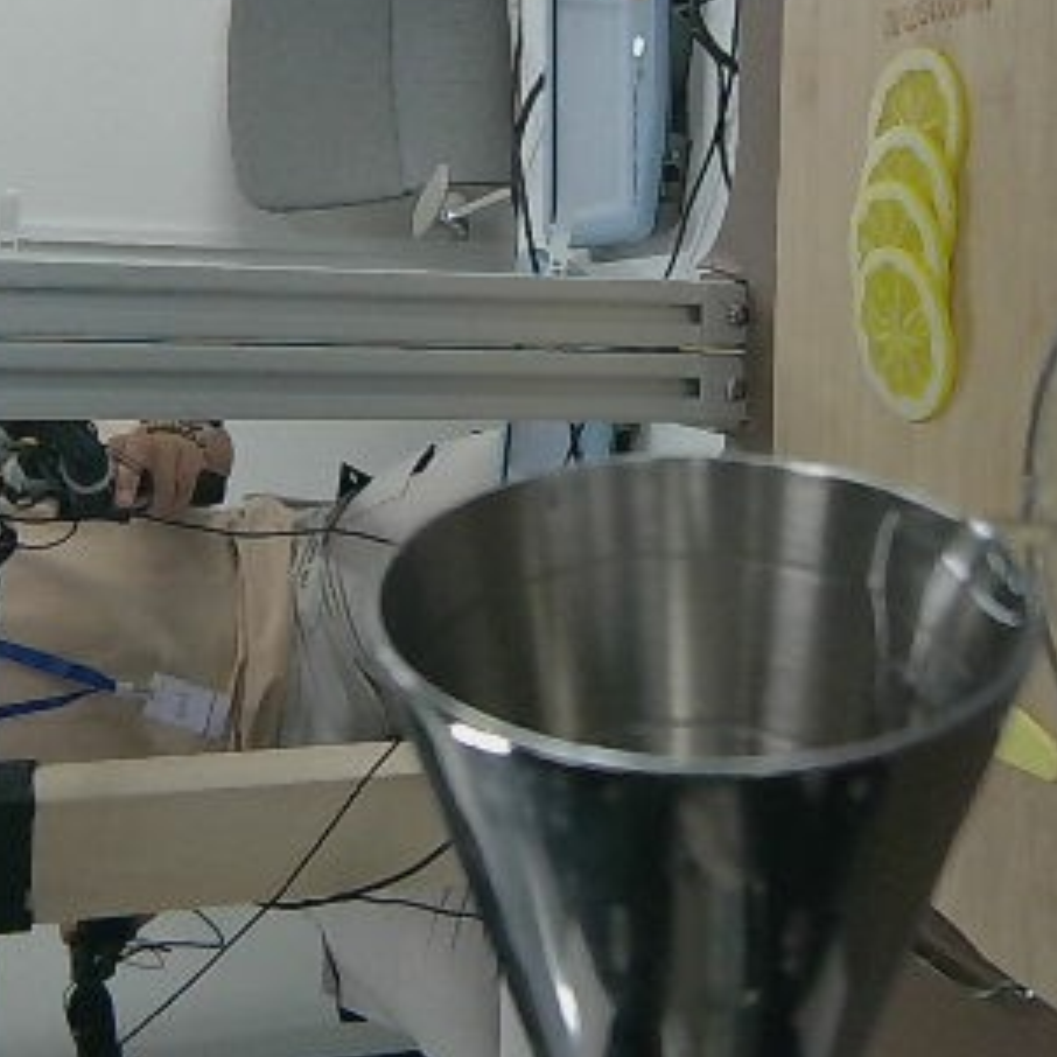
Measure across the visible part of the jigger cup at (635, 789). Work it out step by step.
Actual span: about 6.1 cm
Edge pixels: (439, 789), (974, 789)
Span in pixels = 974 - 439 = 535 px
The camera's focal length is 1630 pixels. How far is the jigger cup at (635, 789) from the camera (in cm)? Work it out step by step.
Depth = focal length * actual span / span in pixels = 1630 * 6.1 / 535 = 18.6 cm
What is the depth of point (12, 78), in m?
2.483
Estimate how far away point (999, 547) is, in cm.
20.4
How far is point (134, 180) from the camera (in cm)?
254.2
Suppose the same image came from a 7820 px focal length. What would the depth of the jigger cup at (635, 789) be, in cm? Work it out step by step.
Depth = focal length * actual span / span in pixels = 7820 * 6.1 / 535 = 89.2 cm
